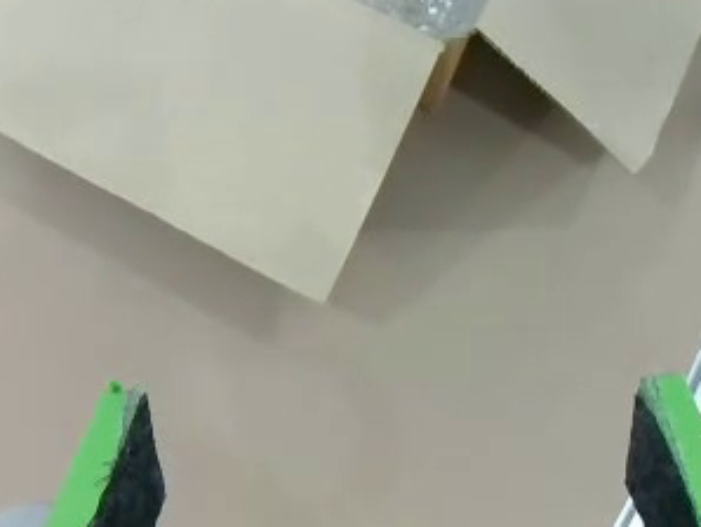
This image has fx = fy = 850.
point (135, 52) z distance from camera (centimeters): 36.4
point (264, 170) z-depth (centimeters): 36.6
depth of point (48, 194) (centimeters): 41.9
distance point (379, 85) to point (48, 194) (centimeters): 18.7
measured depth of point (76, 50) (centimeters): 37.0
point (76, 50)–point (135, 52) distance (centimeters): 3.1
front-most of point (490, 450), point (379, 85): point (379, 85)
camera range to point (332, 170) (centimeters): 35.9
